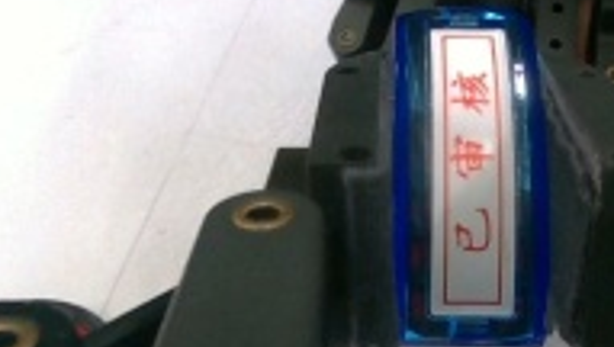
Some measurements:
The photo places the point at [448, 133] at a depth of 0.091 metres.
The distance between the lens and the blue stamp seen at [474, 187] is 0.090 metres.
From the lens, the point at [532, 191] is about 0.091 metres away.
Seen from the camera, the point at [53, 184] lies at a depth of 0.347 metres.
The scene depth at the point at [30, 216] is 0.333 metres.
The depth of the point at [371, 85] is 0.102 metres.
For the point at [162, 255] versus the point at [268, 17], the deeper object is the point at [268, 17].
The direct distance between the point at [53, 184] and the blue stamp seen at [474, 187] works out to 0.292 metres.
